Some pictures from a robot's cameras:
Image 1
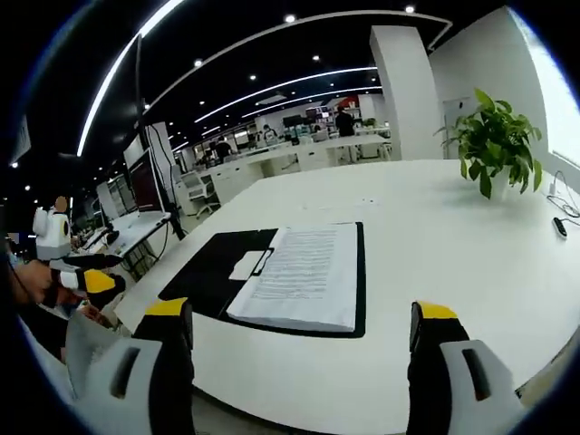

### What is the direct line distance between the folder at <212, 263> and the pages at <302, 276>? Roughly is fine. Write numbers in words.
eleven inches

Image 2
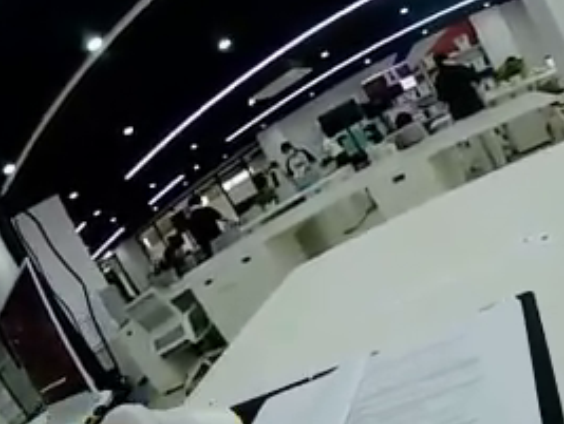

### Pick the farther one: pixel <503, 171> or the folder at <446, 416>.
pixel <503, 171>

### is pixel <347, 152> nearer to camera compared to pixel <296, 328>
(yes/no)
no

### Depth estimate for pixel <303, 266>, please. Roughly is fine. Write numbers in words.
fifty-two inches

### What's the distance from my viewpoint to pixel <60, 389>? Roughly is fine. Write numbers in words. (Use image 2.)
twenty-eight inches

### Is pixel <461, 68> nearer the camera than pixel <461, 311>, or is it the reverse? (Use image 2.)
pixel <461, 311>

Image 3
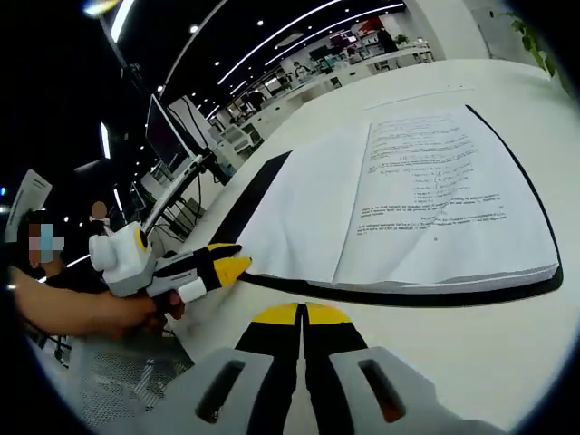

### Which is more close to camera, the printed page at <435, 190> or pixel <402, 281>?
pixel <402, 281>

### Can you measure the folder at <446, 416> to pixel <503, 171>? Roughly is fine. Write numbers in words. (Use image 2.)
thirty-four inches

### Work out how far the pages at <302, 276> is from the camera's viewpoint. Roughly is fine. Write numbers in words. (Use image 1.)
thirteen inches

